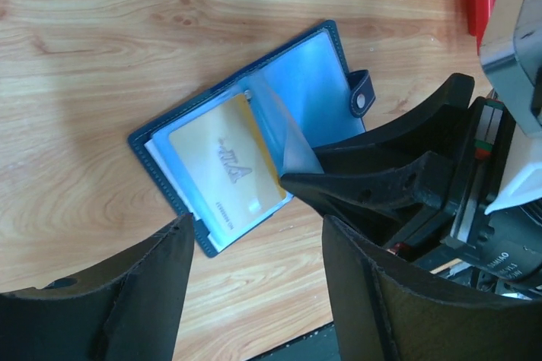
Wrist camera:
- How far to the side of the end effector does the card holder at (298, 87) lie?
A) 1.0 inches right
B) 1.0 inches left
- A) 1.0 inches right
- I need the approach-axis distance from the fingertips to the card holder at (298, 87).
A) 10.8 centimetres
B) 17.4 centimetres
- A) 10.8 centimetres
